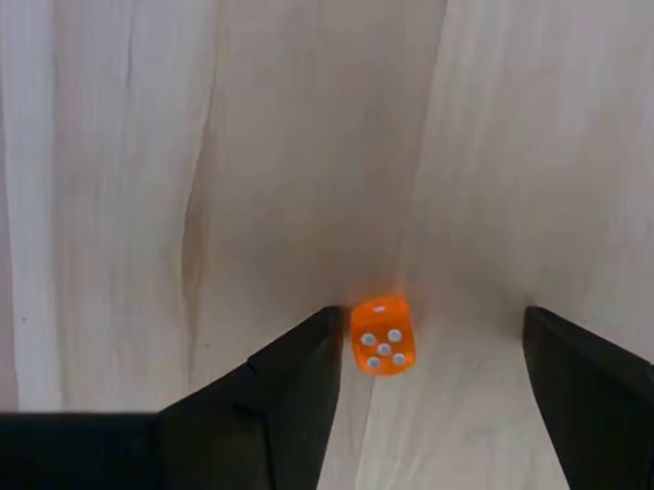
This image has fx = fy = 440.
Question: How wide is the small orange die at (383, 335), so I know how far to open the claw, in metres? Just the number.
Answer: 0.015

